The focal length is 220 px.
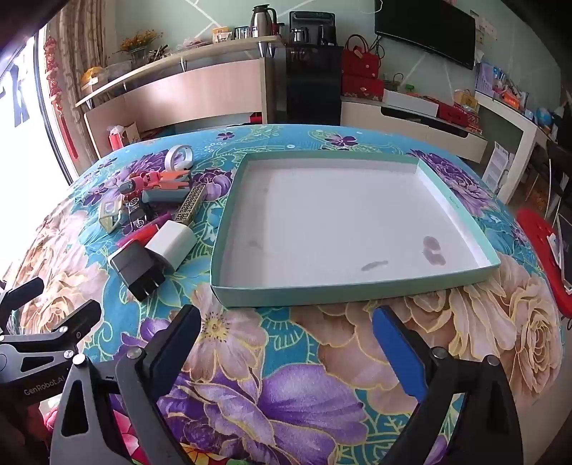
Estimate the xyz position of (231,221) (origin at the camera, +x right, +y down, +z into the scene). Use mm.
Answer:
(-60, -28, 238)

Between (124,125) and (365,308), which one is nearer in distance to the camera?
(365,308)

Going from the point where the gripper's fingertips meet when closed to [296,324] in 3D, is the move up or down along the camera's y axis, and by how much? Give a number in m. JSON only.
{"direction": "down", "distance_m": 0.025}

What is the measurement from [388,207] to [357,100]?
4.293 ft

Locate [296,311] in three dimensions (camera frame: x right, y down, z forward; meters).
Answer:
(0.010, 0.053, 0.174)

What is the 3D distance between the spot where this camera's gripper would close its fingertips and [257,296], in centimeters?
3.9

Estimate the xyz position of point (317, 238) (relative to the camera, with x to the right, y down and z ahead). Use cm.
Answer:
(3.4, -0.8, 22.5)

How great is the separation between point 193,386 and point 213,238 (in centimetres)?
15.3

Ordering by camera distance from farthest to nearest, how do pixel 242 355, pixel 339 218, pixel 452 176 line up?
pixel 452 176
pixel 339 218
pixel 242 355

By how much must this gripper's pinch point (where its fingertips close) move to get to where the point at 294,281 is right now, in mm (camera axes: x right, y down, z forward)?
(7, -5, 63)

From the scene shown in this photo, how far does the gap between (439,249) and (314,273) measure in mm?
153

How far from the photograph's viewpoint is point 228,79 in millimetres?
1131

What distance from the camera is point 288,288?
0.152 metres

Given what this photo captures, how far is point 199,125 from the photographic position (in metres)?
1.537

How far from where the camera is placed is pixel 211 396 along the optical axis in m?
0.125

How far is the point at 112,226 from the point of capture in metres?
0.253

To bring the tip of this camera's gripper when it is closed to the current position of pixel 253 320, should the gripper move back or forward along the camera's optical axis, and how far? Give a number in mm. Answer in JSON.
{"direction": "forward", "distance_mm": 40}

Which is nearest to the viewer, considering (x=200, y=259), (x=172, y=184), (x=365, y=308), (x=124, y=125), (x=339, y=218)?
(x=365, y=308)

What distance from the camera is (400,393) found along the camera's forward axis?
117 mm

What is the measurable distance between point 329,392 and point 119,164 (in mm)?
623

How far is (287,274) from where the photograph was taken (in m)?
0.197

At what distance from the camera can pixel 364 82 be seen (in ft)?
3.641

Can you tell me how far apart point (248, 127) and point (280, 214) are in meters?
0.321

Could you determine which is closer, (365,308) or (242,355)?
(242,355)

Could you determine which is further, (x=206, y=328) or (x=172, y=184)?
(x=172, y=184)

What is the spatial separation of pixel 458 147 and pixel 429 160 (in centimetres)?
146.1

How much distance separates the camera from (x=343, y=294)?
16.2 centimetres
